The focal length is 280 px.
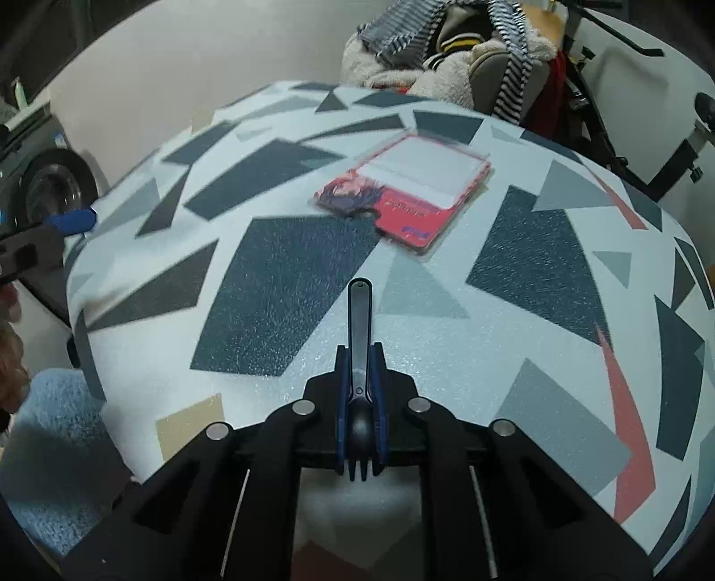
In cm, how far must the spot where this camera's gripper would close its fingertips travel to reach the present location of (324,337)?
2.6

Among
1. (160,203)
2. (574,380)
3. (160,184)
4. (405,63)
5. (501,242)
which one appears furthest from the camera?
(405,63)

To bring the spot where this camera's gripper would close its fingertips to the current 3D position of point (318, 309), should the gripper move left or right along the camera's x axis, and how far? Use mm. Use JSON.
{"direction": "left", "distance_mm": 23}

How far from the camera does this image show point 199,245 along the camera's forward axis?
0.195 m

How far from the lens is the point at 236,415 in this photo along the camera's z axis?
0.393ft

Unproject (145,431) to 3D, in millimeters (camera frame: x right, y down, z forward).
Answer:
(-127, 86, 110)

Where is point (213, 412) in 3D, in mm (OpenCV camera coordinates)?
(-76, 67, 120)

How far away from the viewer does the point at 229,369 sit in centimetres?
13.5

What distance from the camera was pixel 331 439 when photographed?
68mm

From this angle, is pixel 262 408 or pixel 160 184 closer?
pixel 262 408

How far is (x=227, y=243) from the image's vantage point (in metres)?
0.192

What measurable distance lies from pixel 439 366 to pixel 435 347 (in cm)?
1.1

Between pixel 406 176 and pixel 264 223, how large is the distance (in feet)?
0.402

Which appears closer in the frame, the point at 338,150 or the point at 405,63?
the point at 338,150

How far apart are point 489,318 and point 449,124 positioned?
290 millimetres

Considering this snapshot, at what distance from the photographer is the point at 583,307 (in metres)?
0.141

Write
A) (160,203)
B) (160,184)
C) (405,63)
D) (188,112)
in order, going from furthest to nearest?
(188,112) → (405,63) → (160,184) → (160,203)

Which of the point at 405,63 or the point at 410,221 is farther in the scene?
the point at 405,63

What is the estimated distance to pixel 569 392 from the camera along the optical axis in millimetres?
111

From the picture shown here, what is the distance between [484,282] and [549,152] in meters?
0.286

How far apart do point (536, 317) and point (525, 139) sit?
30.3cm

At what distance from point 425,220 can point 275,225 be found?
11.1cm

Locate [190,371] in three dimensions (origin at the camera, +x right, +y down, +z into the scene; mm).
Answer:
(-98, 50, 134)

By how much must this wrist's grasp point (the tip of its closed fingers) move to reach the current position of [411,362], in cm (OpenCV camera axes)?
(2.6, 0.1, 0.4)

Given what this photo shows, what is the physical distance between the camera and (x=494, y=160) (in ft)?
0.823

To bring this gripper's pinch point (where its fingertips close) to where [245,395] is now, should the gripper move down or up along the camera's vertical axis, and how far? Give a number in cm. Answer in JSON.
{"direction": "down", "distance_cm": 2.0}

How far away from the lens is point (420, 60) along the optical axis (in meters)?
0.563
